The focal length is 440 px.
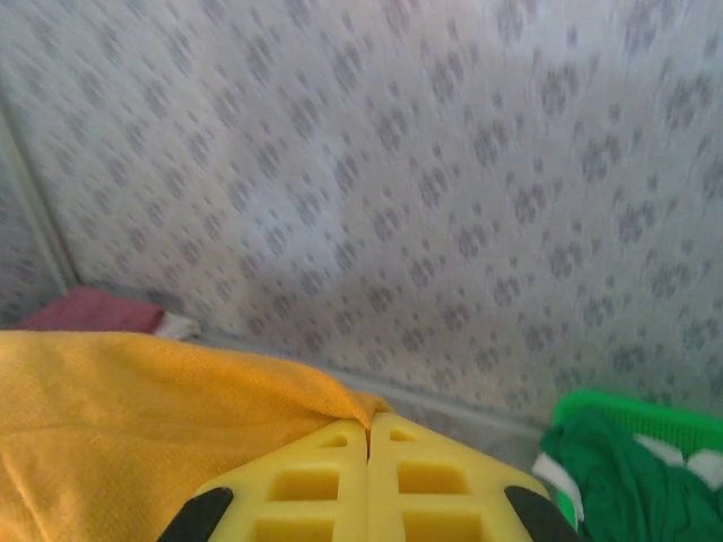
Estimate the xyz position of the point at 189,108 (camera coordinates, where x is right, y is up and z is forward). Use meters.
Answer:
(-0.242, 0.226, 0.609)

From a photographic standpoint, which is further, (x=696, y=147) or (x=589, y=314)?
(x=589, y=314)

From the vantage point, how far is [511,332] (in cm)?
62.2

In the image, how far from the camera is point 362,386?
29.40 inches

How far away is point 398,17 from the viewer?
1.513 feet

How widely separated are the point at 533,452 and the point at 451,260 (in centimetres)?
31.7

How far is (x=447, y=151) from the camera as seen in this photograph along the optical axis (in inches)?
20.43

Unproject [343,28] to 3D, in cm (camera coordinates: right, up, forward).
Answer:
(-2.1, 26.9, 48.6)

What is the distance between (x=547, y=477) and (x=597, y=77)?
0.44 meters

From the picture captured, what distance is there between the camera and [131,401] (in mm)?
132

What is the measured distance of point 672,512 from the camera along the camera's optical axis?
0.50 meters

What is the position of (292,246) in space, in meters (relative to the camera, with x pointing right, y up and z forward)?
(-0.109, 0.038, 0.678)

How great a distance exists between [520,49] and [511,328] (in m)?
0.36

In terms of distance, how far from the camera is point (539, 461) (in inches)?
20.85

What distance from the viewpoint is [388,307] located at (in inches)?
26.60

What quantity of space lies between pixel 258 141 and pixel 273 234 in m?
0.14

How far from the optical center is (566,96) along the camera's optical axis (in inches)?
17.60

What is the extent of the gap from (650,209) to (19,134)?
0.95m

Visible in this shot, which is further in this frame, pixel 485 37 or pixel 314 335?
pixel 314 335

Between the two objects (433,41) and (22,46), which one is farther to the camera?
(22,46)

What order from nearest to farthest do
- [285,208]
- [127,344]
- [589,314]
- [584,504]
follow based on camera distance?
[127,344] → [584,504] → [589,314] → [285,208]

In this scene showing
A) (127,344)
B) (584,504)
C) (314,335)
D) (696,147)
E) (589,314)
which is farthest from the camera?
(314,335)

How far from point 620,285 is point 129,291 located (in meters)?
0.86
